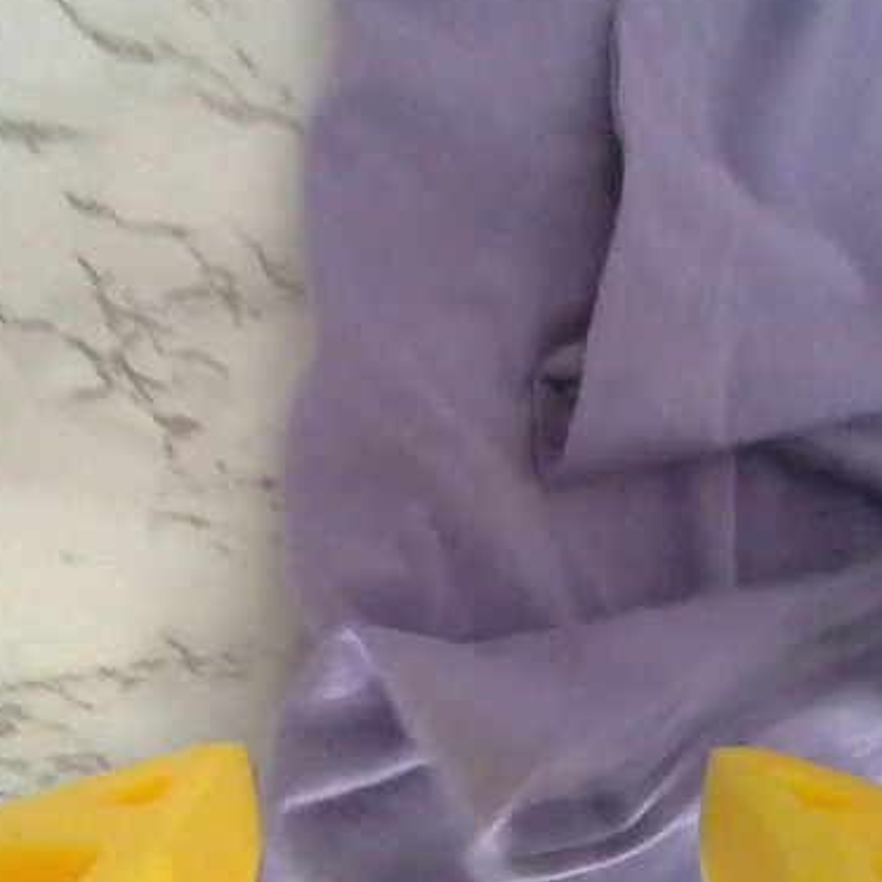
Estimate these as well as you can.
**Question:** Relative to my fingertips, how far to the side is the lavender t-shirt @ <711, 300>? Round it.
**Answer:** 4 cm to the right or so.

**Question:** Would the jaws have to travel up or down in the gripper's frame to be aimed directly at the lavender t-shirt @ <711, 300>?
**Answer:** Shift up.

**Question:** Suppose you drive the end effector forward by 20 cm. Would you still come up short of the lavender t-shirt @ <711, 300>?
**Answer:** no

